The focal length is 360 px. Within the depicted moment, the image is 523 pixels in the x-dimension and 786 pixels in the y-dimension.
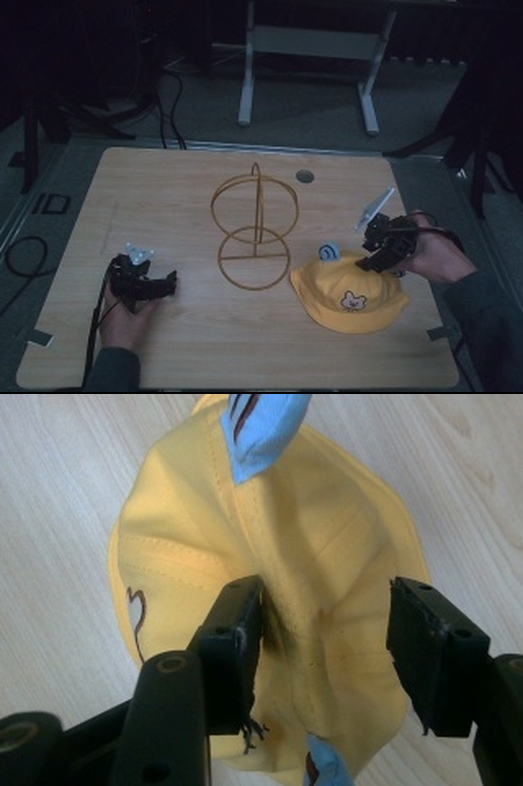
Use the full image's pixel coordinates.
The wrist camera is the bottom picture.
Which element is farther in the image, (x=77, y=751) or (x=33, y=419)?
(x=33, y=419)

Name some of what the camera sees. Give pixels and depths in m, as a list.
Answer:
- yellow hat (272, 576): 0.093 m
- blue ear (262, 420): 0.074 m

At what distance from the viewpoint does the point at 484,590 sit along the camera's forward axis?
225 mm

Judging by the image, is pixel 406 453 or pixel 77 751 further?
pixel 406 453

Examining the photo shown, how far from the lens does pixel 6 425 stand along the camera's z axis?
0.222 metres

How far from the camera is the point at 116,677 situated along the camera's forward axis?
228 mm

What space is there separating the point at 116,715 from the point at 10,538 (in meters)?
0.205

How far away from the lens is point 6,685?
0.228m

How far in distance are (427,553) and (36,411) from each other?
0.256 m

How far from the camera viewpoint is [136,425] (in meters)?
0.222

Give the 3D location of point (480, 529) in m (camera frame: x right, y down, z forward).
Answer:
(0.145, -0.041, 0.223)

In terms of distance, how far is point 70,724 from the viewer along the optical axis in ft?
0.751

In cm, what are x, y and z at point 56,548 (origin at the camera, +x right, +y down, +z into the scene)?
(-12.4, -2.5, 22.5)

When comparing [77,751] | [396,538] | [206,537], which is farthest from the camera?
[396,538]

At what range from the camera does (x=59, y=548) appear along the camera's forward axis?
0.225m

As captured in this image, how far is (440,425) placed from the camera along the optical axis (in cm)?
22.1

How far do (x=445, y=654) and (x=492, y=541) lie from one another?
19.8cm

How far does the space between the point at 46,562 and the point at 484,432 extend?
290 millimetres
